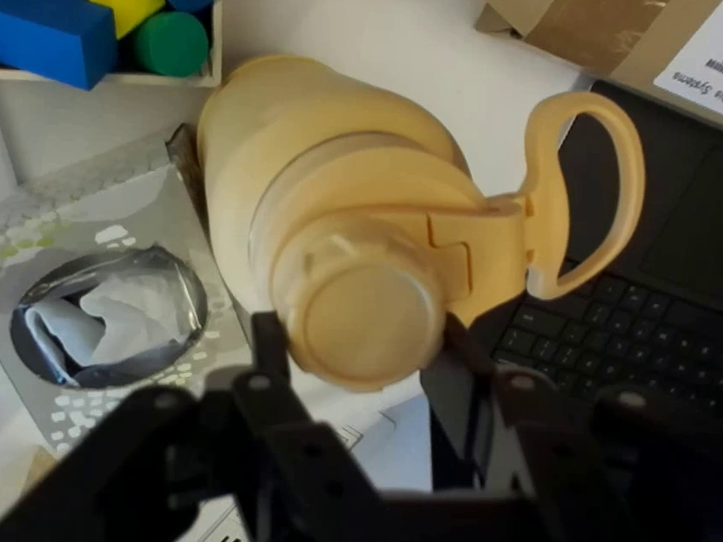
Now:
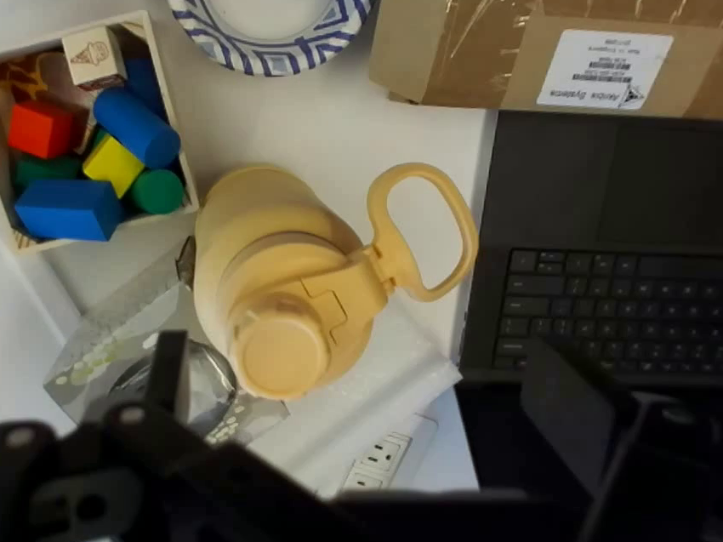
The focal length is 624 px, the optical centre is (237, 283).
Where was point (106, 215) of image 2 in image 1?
[96, 54]
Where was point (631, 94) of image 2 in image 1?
out of view
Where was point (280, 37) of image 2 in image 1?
out of view
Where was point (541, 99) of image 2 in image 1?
[660, 79]
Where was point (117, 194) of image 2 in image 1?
[117, 31]
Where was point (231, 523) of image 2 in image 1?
on the gripper
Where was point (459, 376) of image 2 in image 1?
hidden
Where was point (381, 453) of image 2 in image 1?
hidden
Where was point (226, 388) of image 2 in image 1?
[192, 324]
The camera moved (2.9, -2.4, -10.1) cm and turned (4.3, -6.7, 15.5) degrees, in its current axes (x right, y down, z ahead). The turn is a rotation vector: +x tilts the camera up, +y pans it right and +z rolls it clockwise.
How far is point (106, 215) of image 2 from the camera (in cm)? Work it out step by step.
In image 1: (96, 54)
Lens distortion: small
Corrected for the turn = (96, 54) rotated by (-4.3, 6.7, -15.5) degrees = (125, 144)
Disparity in y = 144 − 215 = -71 px
Pixels from centre = 144 − 283 = -139 px
Depth = (focal length × move down − pixels from centre × move ahead) ÷ disparity = (624 × (-2.4) − (-139) × (-10.1)) ÷ (-71) = (-1497.6 − 1403.9) ÷ (-71) = -2901.5 ÷ (-71) = 40.9 cm
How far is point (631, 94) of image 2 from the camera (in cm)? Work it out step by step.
In image 1: out of view, so can't triangulate
Estimated depth ≈ 42.7 cm
